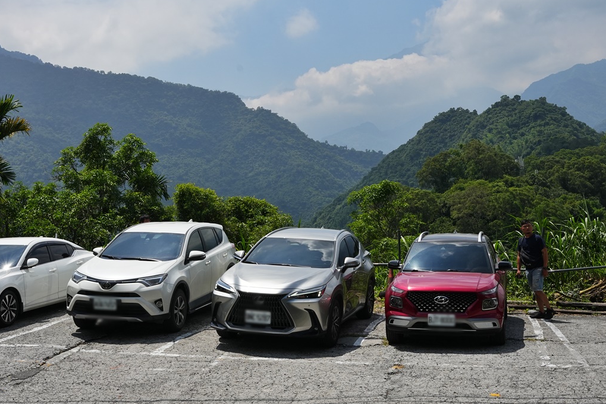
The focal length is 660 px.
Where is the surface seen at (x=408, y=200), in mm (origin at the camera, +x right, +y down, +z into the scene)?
(6902, -128, 43773)

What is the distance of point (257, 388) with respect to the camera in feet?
24.0

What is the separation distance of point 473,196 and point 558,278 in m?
34.3

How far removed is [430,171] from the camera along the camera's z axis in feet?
223

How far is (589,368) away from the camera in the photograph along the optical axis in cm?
817

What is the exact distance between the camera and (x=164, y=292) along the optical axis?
32.7ft

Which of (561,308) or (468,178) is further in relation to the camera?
(468,178)

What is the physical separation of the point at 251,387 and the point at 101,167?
866 inches

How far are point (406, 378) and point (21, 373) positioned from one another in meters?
4.58

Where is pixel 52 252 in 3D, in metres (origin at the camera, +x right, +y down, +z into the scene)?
(-4.76, 0.97, 12.30)

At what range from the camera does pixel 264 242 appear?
1104cm

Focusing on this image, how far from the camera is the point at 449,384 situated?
7.48 m

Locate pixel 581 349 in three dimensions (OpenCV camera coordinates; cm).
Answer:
(374, 198, 926)

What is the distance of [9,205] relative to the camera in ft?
78.8

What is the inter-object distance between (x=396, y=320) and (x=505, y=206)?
3722 centimetres

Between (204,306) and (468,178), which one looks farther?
(468,178)

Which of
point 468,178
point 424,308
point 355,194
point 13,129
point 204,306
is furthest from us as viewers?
point 468,178

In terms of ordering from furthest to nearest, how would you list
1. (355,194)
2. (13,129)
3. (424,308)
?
(355,194), (13,129), (424,308)

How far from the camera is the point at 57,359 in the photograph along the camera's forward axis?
8.63 m

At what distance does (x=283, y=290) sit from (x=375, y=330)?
2.44 m

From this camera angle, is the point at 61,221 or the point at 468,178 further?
the point at 468,178

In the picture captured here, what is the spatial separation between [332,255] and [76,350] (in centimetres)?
404

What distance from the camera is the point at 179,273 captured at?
10.5m
